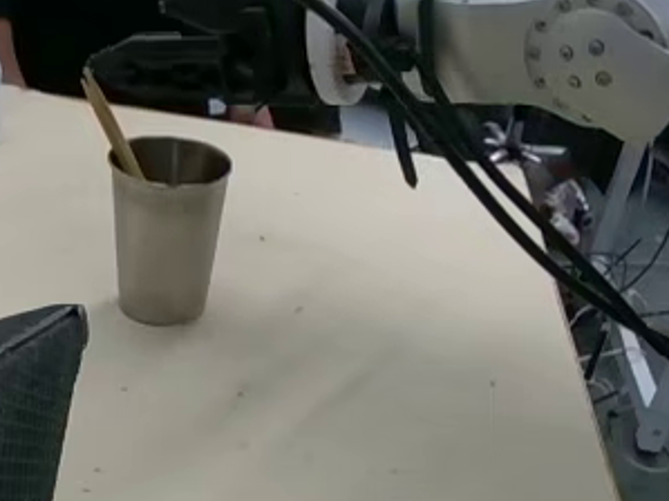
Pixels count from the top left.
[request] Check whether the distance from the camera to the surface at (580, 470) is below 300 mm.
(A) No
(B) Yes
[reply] (A) No
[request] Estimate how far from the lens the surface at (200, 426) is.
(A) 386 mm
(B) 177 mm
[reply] (A) 386 mm
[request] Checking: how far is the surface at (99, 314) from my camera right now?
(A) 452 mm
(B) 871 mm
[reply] (A) 452 mm
